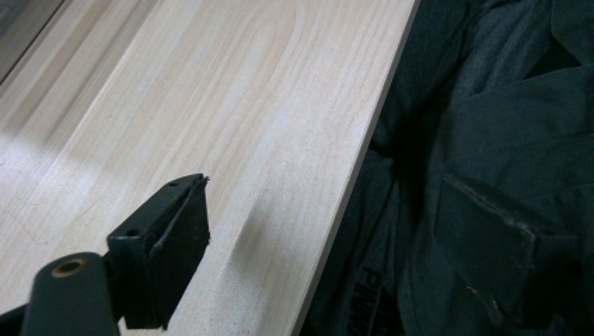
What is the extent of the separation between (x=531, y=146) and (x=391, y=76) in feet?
0.325

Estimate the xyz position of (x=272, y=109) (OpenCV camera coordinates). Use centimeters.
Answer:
(-1.1, -2.5, 13.0)

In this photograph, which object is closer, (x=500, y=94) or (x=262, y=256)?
(x=262, y=256)

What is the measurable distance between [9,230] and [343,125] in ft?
0.529

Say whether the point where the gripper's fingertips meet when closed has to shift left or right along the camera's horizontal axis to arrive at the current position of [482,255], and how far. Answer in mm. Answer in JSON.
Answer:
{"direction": "right", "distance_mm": 36}

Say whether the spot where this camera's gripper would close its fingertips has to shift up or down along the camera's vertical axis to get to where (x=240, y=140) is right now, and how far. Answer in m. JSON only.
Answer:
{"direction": "up", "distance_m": 0.019}

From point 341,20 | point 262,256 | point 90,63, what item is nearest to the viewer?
point 262,256

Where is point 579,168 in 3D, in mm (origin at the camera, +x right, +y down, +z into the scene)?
(140, 0, 150)

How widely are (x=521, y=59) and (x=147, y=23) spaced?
0.767 feet

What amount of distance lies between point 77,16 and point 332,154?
0.622 feet

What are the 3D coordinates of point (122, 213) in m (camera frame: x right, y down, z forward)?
(-0.075, 0.019, 0.130)

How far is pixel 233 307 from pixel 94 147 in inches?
4.12

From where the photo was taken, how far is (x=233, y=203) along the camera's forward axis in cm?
11.9

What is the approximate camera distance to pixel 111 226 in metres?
0.129

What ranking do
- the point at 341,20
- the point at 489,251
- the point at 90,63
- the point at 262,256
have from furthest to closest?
the point at 90,63 > the point at 341,20 > the point at 262,256 > the point at 489,251

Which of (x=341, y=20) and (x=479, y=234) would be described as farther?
(x=341, y=20)

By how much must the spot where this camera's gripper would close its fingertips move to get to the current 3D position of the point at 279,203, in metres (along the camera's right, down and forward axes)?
(-0.016, 0.006, 0.001)

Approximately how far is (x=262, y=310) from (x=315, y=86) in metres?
0.090

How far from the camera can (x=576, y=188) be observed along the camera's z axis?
0.147m

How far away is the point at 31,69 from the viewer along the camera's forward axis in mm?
180

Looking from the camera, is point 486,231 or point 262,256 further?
point 262,256

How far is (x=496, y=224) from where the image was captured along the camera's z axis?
0.069m

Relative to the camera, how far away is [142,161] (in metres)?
0.137

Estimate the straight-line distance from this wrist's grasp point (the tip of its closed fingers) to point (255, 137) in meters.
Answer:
0.036

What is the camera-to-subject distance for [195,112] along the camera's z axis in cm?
14.0

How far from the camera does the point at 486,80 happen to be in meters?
0.202

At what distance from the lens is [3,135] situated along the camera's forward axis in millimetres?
165
